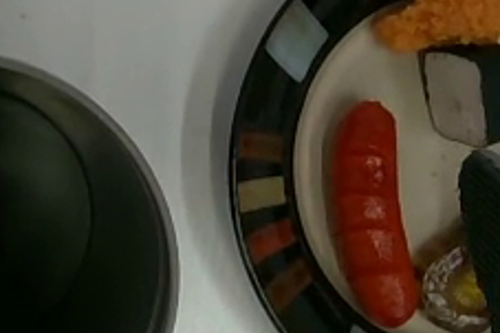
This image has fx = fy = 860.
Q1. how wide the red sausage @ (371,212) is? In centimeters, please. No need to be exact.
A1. 3 cm.

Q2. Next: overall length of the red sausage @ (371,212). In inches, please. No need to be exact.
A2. 4 in.

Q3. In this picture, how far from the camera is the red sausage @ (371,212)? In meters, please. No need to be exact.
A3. 0.36 m.

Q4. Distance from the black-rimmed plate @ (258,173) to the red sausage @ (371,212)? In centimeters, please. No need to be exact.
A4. 5 cm.

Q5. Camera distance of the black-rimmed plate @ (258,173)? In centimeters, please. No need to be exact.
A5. 35 cm.

